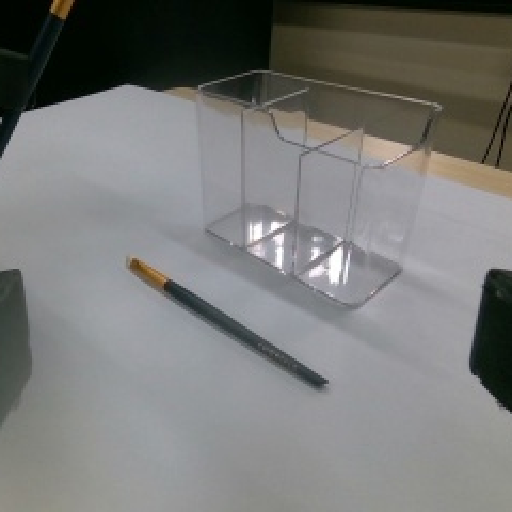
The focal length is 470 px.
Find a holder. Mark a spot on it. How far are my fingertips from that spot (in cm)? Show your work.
Where the fingertips would meet: pixel (242, 282), depth ≈ 11.2 cm
Holder: pixel (314, 182), depth ≈ 23.7 cm
Forward = object depth - fingertip depth = 23.7 - 11.2 = 12.5 cm
Right of the fingertips ≈ 4.7 cm
Down from the fingertips ≈ -4.4 cm
Total distance = sqrt(forward^2 + right^2 + down^2) = sqrt(12.5^2 + 4.7^2 + (-4.4)^2) = 14.1 cm
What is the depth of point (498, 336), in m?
0.079
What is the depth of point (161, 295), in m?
0.276
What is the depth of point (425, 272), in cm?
28.3
